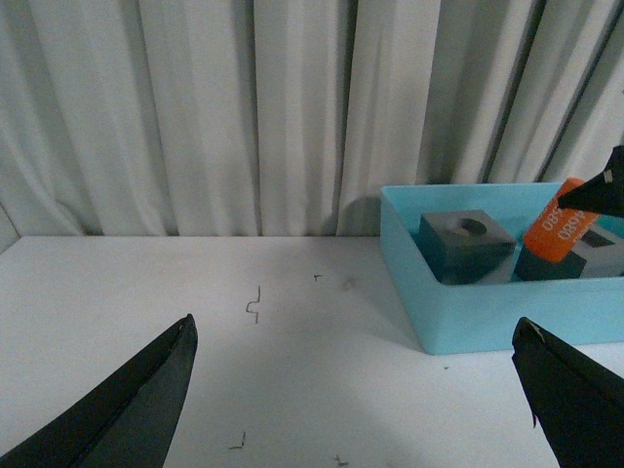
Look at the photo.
Operator: Which side would I find the orange cylinder seen at (560, 228) on relative to my fingers, left or right?
Robot: right
Operator: my fingertips and the blue box seen at (462, 317), less than 25 centimeters apart? True or false?
Robot: False.
